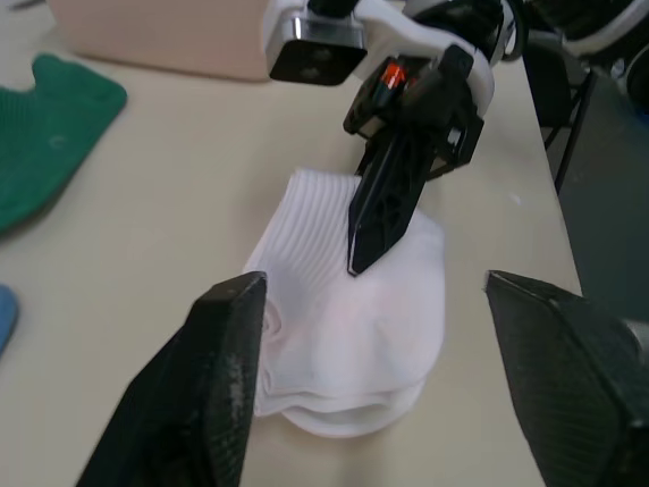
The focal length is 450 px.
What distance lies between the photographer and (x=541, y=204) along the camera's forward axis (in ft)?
1.011

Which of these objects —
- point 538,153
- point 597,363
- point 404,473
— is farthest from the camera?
point 538,153

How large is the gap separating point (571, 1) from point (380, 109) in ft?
0.465

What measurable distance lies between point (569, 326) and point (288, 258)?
0.448 feet

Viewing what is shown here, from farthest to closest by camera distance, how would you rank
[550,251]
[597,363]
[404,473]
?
1. [550,251]
2. [404,473]
3. [597,363]

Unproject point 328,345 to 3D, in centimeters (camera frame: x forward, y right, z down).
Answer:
(18.7, 0.2, 4.2)

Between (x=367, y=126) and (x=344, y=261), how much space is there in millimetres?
68

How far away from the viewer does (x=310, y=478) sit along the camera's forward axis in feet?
0.589

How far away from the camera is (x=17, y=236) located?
275 mm

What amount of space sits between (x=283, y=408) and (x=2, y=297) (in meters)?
0.167

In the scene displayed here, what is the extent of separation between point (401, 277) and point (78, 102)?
315 millimetres

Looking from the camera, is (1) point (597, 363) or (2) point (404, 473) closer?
(1) point (597, 363)

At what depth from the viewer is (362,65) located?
0.216 m

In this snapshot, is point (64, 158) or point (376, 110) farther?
point (64, 158)

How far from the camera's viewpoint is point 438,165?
0.736 ft

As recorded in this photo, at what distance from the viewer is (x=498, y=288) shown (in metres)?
0.092

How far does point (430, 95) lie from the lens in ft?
0.595

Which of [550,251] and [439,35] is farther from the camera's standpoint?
[550,251]

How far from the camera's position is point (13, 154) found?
0.318 metres

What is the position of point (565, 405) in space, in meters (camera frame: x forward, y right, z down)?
(0.065, 0.036, 0.024)

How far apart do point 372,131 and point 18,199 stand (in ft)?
0.747

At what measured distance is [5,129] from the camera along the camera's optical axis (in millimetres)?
336

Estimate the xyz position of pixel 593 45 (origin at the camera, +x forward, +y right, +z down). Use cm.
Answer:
(25.6, 15.8, -11.6)
